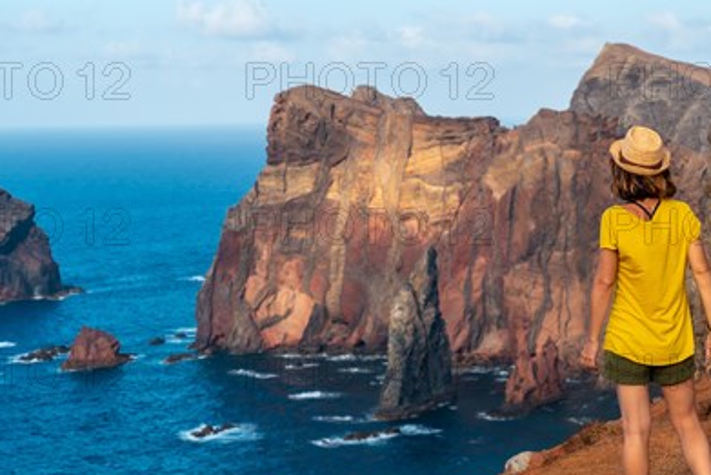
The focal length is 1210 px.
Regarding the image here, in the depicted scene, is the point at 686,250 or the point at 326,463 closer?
the point at 686,250

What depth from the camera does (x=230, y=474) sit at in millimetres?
78065

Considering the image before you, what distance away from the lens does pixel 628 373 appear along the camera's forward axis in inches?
462

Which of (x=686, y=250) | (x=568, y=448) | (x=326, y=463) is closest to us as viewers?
(x=686, y=250)

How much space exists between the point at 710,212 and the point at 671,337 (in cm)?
2177

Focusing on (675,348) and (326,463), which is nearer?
(675,348)

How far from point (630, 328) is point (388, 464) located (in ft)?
223

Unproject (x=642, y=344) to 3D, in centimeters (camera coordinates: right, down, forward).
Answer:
(279, 104, 1163)

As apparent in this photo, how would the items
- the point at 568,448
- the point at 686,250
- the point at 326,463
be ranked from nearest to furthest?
1. the point at 686,250
2. the point at 568,448
3. the point at 326,463

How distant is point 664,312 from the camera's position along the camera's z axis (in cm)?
1164

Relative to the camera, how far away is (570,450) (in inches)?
746

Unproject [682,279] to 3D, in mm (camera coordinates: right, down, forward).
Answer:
(3205, 408, 11706)

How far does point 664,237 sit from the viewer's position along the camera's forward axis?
1151 centimetres

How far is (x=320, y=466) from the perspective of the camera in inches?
3103

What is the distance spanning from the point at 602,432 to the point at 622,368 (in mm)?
7728

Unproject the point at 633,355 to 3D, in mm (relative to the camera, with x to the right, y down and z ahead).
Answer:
(2714, 1153, 11671)

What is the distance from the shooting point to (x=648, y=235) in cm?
1152

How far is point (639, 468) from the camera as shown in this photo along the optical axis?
1187 centimetres

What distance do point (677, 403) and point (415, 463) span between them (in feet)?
223

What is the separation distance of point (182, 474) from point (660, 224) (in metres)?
70.1

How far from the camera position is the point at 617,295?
11.9 metres

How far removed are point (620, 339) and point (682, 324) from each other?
62 centimetres
